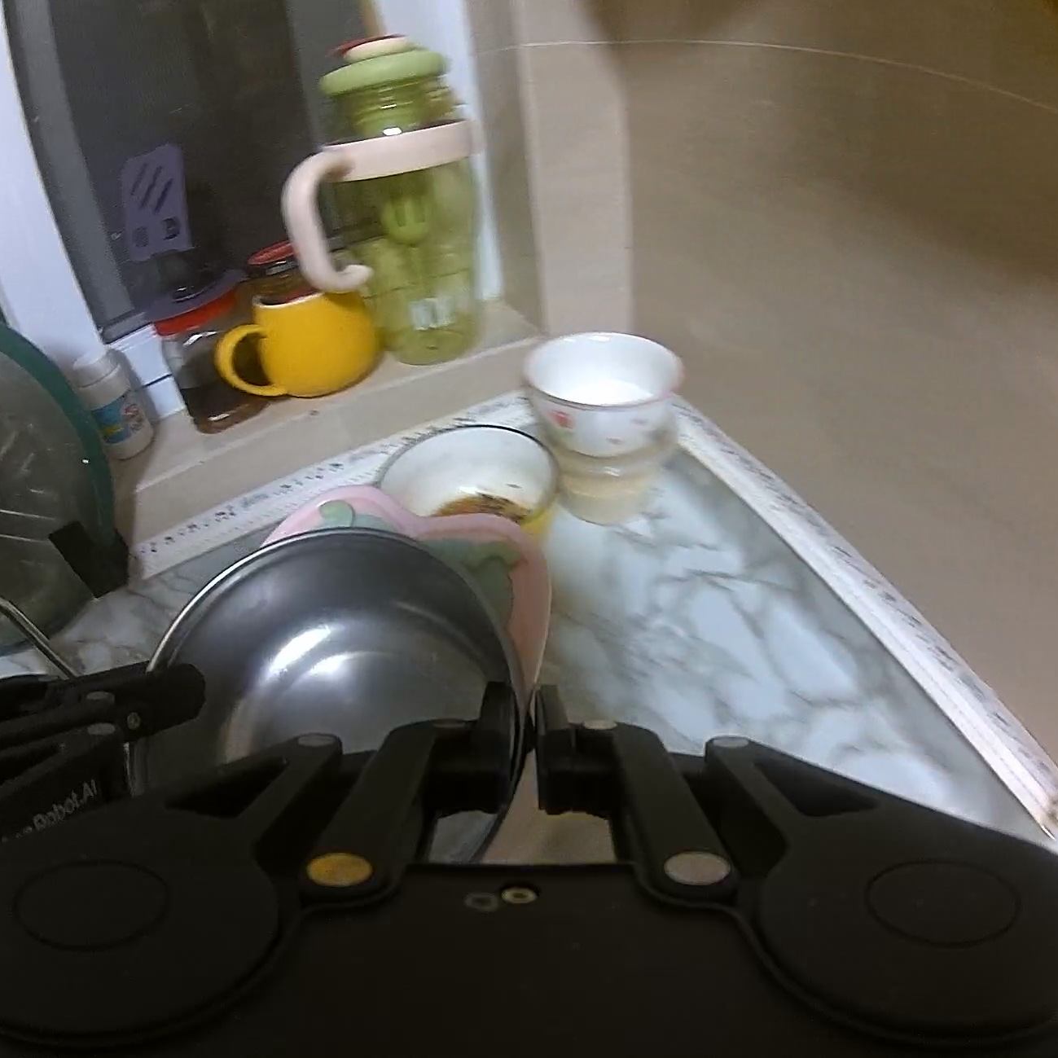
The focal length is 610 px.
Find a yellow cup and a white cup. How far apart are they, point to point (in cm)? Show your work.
Yellow cup: at (318, 343), depth ≈ 40.0 cm
White cup: at (608, 419), depth ≈ 39.0 cm
Difference in the image plane ≈ 21.1 cm
Depth difference = 40.0 - 39.0 = 1.0 cm
Distance = √(difference in the image plane² + depth difference²) = √(21.1² + 1.0²) = 21.1 cm
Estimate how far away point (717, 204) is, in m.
0.328
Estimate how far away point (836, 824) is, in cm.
6.1
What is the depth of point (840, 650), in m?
0.368
